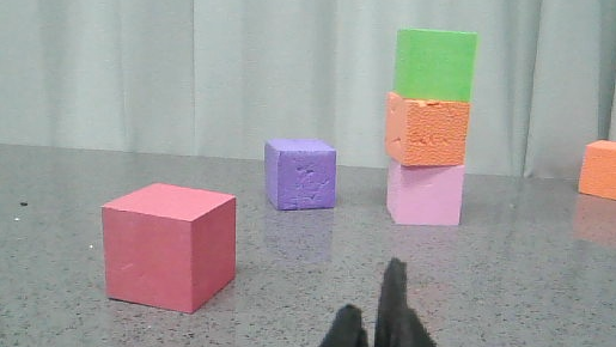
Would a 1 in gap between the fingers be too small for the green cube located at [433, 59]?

Yep.

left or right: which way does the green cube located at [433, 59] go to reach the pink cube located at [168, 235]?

left

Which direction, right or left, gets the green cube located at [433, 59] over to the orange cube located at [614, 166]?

right

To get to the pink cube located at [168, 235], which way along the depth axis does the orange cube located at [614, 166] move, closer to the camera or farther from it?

closer

